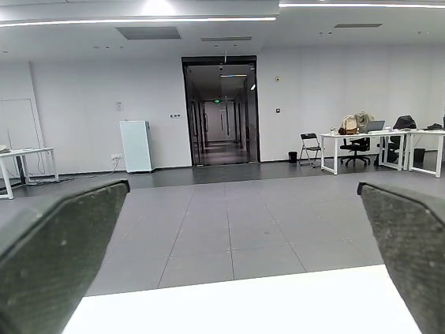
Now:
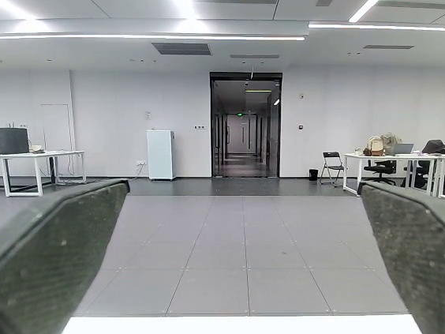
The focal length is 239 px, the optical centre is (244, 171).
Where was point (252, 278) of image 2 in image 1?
[236, 259]
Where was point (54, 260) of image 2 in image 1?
on the gripper
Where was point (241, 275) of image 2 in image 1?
[225, 257]
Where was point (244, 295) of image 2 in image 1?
[229, 275]
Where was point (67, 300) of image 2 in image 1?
on the gripper
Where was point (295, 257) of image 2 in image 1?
[277, 236]
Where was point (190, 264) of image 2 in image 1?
[175, 251]
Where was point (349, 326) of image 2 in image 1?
[314, 278]
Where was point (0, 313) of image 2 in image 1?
on the gripper
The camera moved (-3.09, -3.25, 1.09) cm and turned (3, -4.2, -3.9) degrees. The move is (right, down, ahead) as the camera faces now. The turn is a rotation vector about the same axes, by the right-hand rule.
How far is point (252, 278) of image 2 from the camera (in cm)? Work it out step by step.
Same point in image 1: (236, 259)
Lens distortion: small
Corrected for the turn = (236, 259) rotated by (-3, 4.2, 3.9) degrees = (247, 273)
Parallax in x = 247 - 252 = -5 px, too small to triangulate
Estimated depth: about 183.5 cm
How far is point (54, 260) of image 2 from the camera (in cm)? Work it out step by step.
Same point in image 1: it moves with the camera, so can't triangulate
Estimated depth: about 5.9 cm
